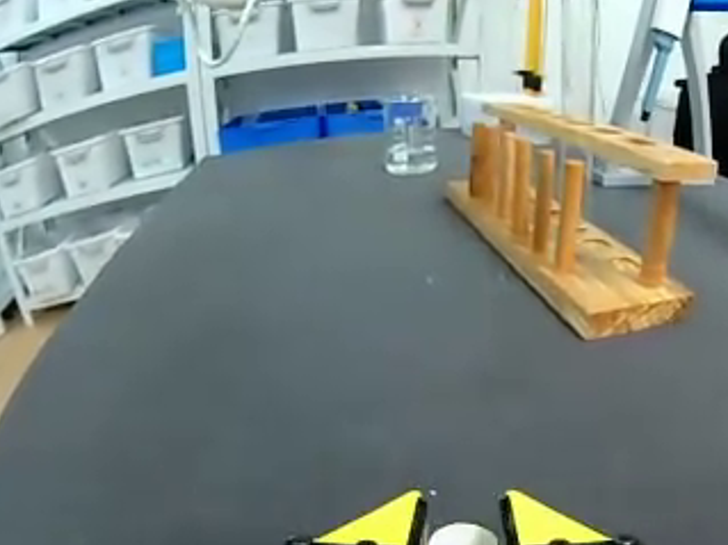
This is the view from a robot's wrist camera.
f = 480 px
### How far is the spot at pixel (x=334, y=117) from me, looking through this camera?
187.2 centimeters.

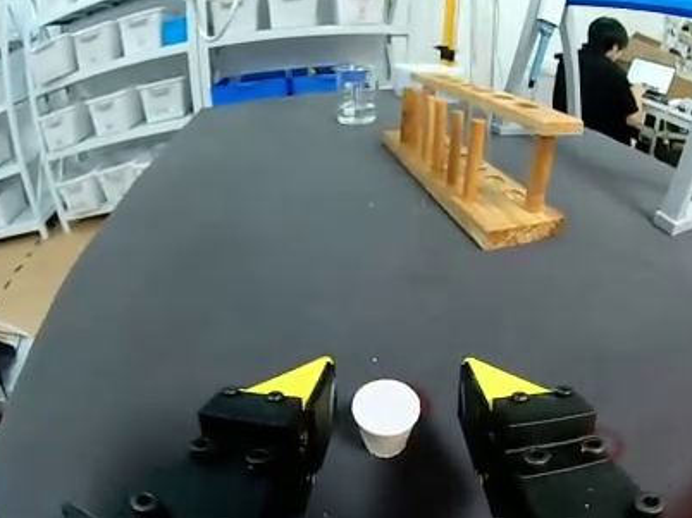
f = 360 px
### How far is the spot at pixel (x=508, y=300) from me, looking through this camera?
18.0 centimeters.

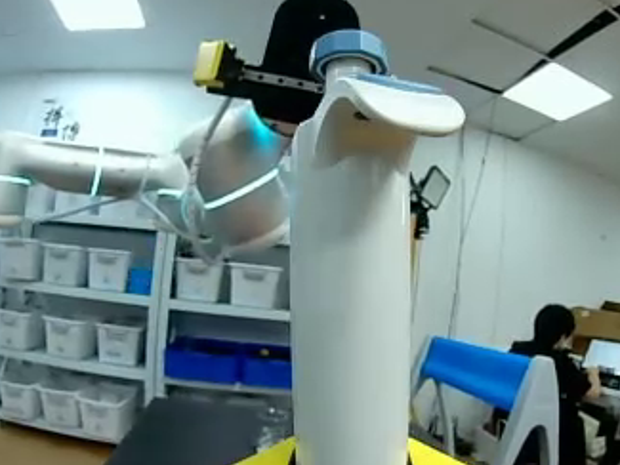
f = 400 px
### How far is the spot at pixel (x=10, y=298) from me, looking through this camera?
231.6 centimeters.

